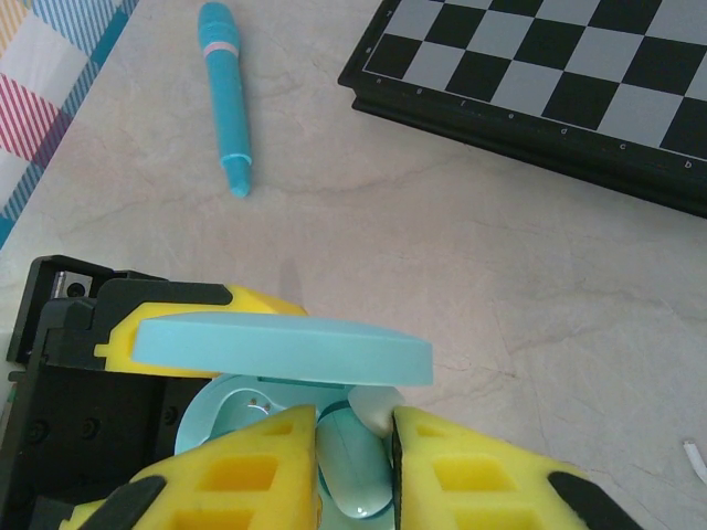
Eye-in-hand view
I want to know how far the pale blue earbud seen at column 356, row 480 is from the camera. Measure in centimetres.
7.9
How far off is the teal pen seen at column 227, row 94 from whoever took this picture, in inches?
17.8
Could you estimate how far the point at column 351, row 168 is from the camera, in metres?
0.412
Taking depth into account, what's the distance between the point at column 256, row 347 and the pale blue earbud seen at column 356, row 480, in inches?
1.2
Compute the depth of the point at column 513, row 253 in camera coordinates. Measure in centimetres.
34.2
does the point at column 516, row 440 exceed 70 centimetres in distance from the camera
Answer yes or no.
No.
